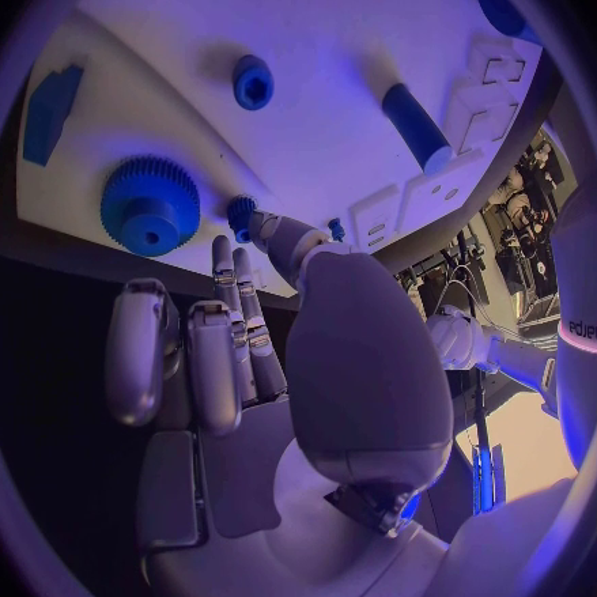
Locate a smaller blue gear with one point.
Answer:
<241, 212>
